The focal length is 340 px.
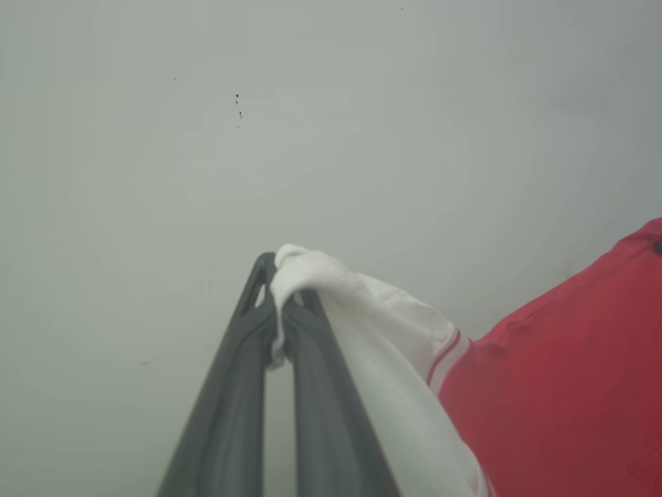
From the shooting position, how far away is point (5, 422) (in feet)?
1.375

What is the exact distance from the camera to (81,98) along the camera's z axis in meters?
0.380

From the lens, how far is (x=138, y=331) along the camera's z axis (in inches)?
17.88

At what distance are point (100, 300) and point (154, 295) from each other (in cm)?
7.5

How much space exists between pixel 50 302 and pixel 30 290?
0.032 m

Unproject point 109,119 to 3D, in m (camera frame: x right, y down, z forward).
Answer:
(-0.283, -0.167, 0.394)

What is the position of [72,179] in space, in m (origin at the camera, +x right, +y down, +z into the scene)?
(-0.337, -0.090, 0.397)

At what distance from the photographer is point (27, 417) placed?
0.427 meters

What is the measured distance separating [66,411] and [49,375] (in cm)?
6.0

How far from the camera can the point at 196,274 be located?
46.1 centimetres

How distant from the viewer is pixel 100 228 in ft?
1.375

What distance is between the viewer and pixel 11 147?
0.366 metres

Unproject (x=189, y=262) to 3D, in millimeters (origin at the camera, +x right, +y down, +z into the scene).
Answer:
(-199, 20, 455)

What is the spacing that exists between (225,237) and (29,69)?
0.323m

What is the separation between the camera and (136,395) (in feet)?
1.541

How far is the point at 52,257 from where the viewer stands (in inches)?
16.40

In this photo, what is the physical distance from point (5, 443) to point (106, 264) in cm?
30.9

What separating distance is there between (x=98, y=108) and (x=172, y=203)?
0.151 meters

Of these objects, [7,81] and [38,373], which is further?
[38,373]
